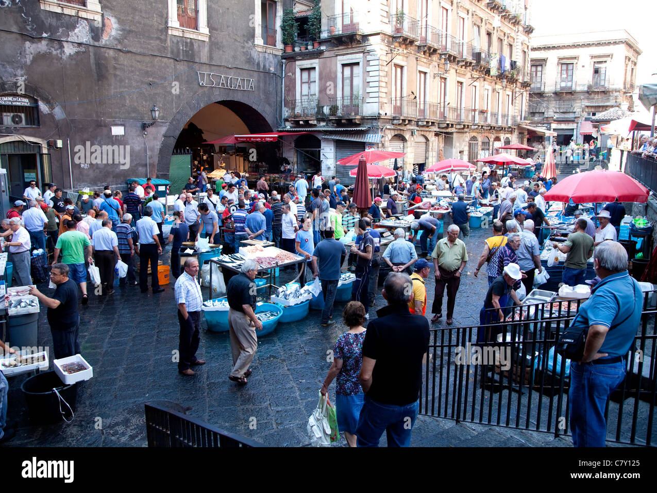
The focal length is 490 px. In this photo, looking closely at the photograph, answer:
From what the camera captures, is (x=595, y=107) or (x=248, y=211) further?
(x=595, y=107)

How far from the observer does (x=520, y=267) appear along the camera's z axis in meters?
7.76

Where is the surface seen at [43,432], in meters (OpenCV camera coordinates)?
(-2.94, 1.92, 5.04)

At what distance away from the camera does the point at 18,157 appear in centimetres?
1655

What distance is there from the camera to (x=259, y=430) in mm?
5031

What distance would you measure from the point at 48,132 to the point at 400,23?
54.1ft

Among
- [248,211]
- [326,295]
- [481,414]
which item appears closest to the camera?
[481,414]

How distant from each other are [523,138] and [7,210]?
40362mm

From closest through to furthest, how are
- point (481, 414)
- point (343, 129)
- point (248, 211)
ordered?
point (481, 414)
point (248, 211)
point (343, 129)

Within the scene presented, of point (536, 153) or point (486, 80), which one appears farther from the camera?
point (536, 153)

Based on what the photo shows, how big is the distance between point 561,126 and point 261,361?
48.2 metres

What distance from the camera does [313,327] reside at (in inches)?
313

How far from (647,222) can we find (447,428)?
8.74m

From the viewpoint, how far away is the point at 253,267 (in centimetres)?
596

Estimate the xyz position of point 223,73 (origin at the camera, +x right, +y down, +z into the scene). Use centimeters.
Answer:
(-485, -801, 2259)

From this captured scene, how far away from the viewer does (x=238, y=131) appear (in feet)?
89.1

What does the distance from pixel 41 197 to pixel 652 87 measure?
14873 mm

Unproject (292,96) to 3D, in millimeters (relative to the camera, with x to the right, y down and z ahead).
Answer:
(-1904, -8038, 26072)

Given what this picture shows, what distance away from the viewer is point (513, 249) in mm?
6913

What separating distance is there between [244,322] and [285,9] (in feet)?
76.0

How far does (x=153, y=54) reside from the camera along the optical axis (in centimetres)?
1972

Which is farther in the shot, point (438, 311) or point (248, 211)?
point (248, 211)

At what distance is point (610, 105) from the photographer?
44.1 meters
